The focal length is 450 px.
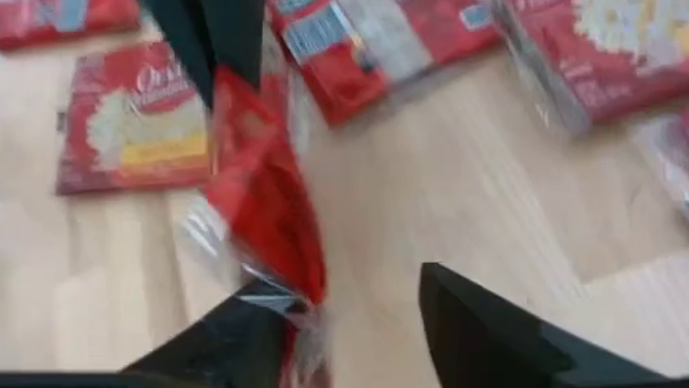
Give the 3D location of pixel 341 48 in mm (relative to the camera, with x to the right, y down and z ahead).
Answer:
(-2, -79, 246)

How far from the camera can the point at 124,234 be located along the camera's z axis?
259 mm

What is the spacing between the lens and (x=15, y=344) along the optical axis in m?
0.253

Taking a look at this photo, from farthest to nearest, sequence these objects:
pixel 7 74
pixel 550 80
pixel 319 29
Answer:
pixel 7 74, pixel 319 29, pixel 550 80

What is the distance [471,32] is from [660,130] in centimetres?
9.5

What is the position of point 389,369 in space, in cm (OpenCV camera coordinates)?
(2.0, 7.8, 19.9)

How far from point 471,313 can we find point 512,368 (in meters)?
0.013

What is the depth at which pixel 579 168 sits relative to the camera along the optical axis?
0.208 meters

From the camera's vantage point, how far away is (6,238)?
0.927 feet

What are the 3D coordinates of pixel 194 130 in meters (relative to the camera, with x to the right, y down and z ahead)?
(-0.087, -0.037, 0.252)

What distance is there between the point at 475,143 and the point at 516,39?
55mm

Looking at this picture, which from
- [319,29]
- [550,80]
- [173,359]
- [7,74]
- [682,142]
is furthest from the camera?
[7,74]

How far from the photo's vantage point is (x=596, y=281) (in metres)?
0.192

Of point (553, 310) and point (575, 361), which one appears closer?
point (575, 361)

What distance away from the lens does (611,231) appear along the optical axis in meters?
0.196

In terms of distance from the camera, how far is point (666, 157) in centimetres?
19.4

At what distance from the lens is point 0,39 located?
337 mm

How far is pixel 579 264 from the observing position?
0.195 meters

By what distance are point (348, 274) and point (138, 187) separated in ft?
0.456

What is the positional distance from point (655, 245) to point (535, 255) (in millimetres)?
45

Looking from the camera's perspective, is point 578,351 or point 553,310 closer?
point 578,351

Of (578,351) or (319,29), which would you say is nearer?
(578,351)

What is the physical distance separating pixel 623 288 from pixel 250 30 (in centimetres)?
17.5
